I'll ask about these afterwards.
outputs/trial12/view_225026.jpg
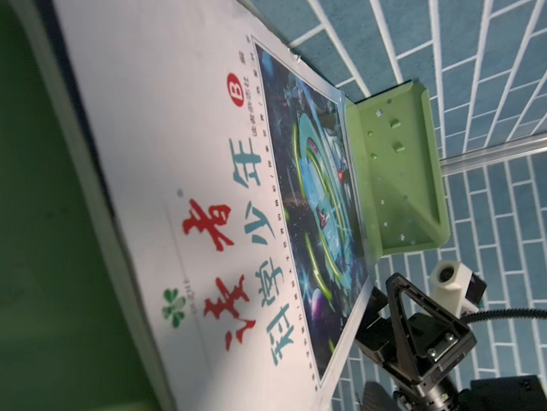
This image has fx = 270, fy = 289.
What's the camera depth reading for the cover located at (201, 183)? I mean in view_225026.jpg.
0.098 m
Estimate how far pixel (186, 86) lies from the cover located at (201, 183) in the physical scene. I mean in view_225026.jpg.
0.032 m
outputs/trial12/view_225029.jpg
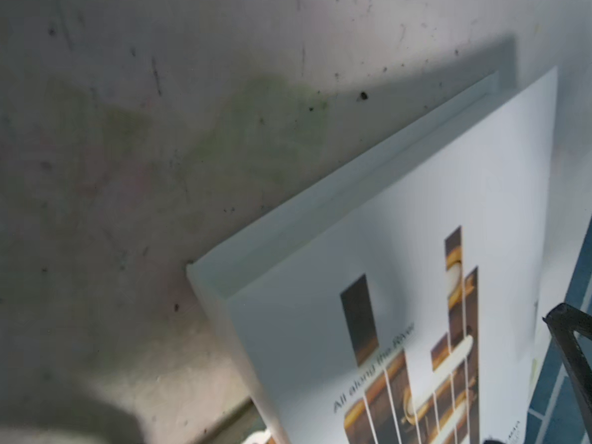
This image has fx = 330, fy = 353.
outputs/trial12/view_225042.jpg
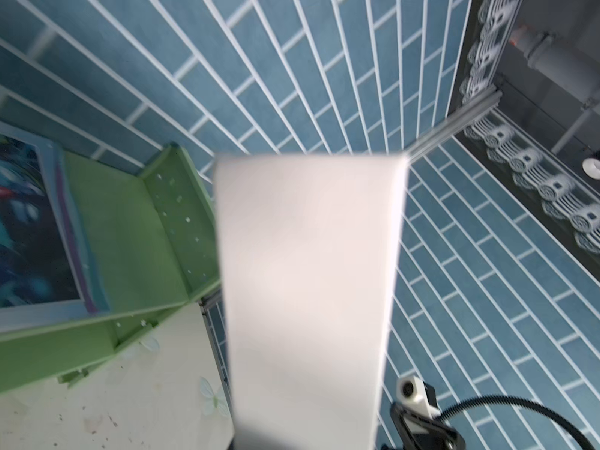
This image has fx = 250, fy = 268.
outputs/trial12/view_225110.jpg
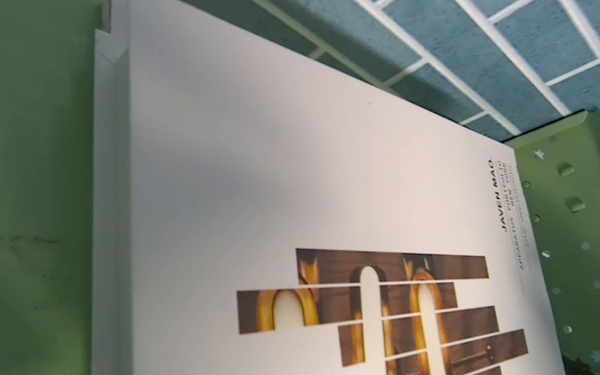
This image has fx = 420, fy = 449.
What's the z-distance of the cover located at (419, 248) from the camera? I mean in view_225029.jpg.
0.104 m
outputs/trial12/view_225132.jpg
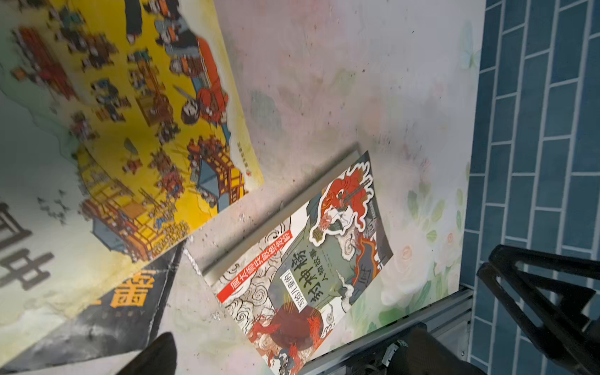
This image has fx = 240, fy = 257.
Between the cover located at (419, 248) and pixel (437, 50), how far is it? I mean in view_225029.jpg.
0.080 m
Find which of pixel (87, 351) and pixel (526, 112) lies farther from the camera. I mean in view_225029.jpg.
pixel (526, 112)
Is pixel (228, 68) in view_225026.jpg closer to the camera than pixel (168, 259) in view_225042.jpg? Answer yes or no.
yes
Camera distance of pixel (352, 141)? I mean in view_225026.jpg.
0.320 m
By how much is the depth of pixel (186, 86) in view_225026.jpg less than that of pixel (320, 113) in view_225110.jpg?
0.077 m
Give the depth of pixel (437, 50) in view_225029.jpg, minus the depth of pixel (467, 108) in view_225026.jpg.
-0.298 m
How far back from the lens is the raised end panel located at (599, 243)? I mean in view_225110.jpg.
0.355 m
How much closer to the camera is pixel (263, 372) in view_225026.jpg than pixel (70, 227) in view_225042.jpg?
0.138 m
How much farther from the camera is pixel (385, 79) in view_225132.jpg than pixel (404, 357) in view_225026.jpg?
0.139 m
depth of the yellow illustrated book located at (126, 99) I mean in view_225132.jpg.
0.152 m
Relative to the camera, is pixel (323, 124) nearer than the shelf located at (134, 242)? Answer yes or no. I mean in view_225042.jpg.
no
